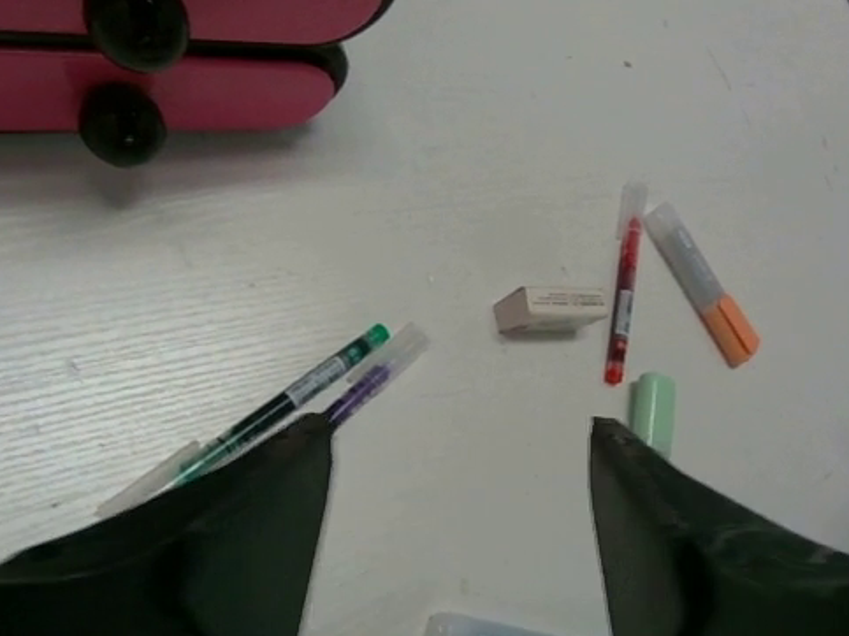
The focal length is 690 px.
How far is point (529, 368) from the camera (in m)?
0.376
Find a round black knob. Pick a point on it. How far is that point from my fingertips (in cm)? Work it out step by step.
Where the fingertips would meet: at (457, 432), depth ≈ 14.9 cm
Round black knob: at (122, 129), depth ≈ 25.5 cm
Forward = object depth − fingertip depth = 25.5 − 14.9 = 10.6 cm
Right of the fingertips ≈ -12.9 cm
Down from the fingertips ≈ -10.1 cm
Straight-line distance = √(forward² + right² + down²) = √(10.6² + (-12.9)² + (-10.1)²) = 19.5 cm
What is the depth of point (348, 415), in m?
0.312
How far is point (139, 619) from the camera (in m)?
0.071
